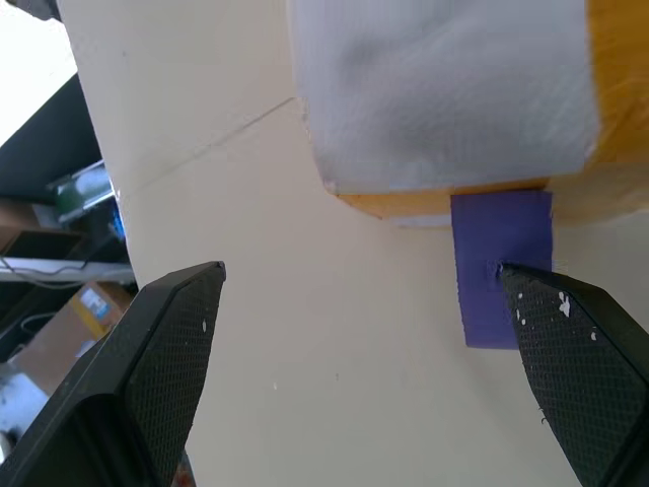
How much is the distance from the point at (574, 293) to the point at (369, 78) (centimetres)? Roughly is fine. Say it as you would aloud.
Six centimetres.

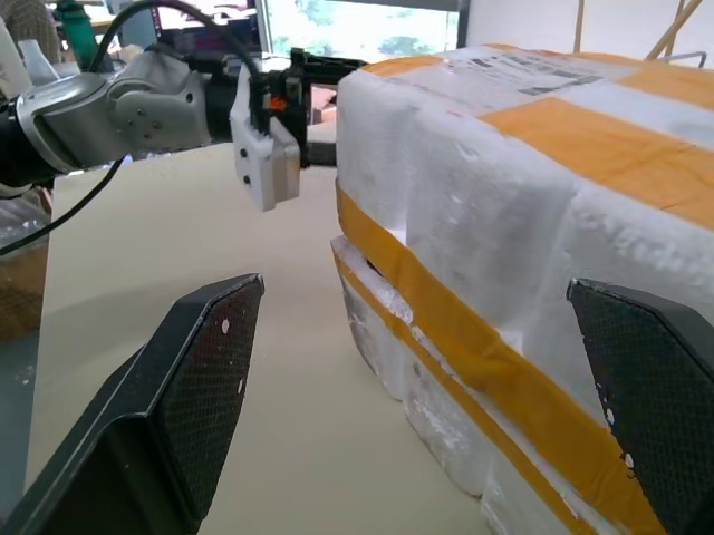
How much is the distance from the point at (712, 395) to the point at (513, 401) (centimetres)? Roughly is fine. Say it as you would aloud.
Eleven centimetres.

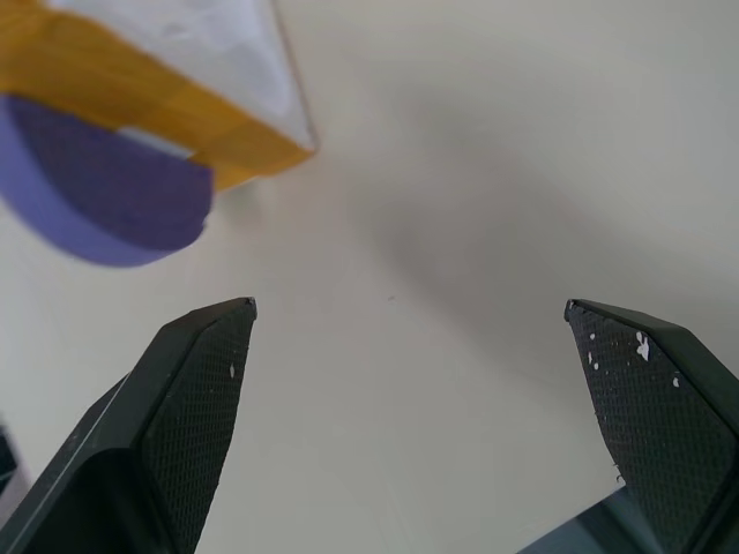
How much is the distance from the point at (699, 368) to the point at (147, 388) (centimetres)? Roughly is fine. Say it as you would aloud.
Eight centimetres.

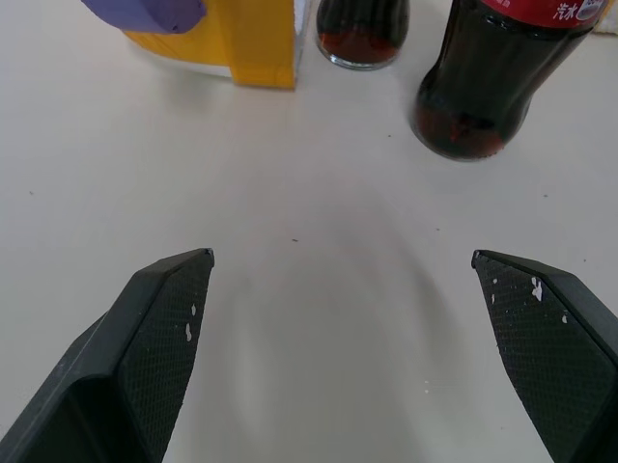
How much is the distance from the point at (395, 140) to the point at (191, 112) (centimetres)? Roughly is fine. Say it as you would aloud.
Twelve centimetres.

